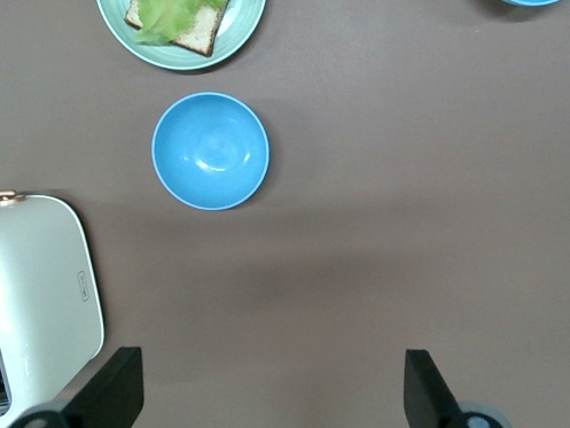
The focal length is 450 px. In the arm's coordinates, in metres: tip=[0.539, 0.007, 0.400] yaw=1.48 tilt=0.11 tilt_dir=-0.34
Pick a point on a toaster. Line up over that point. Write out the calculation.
Toaster: pixel (16, 294)
Spot straight below the gripper: (304, 176)
Error right in the picture ≈ -0.282 m
Error up in the picture ≈ -0.088 m
Picture right, in the arm's axes = (cos(yaw), sin(yaw)) = (cos(1.48), sin(1.48)) = (0.091, 0.996)
Picture up, in the arm's axes = (-sin(yaw), cos(yaw)) = (-0.996, 0.091)
Move = error right * picture right + error up * picture up = -0.282 * (0.091, 0.996) + (-0.088) * (-0.996, 0.091) = (0.062, -0.289) m
Target = tip + move = (0.539, 0.007) + (0.062, -0.289) = (0.601, -0.282) m
Distance to move = sqrt(0.062^2 + (-0.289)^2) = 0.296 m
Lined up already (within 0.02 m)? 0.296 >= 0.02, so no
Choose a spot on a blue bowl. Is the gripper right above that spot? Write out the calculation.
Blue bowl: pixel (210, 140)
Spot straight below the gripper: (304, 176)
Error right in the picture ≈ -0.116 m
Error up in the picture ≈ 0.048 m
Picture right, in the arm's axes = (cos(yaw), sin(yaw)) = (cos(1.48), sin(1.48)) = (0.091, 0.996)
Picture up, in the arm's axes = (-sin(yaw), cos(yaw)) = (-0.996, 0.091)
Move = error right * picture right + error up * picture up = -0.116 * (0.091, 0.996) + 0.048 * (-0.996, 0.091) = (-0.058, -0.111) m
Target = tip + move = (0.539, 0.007) + (-0.058, -0.111) = (0.481, -0.104) m
Distance to move = sqrt((-0.058)^2 + (-0.111)^2) = 0.125 m
Lined up (within 0.02 m)? 0.125 >= 0.02, so no
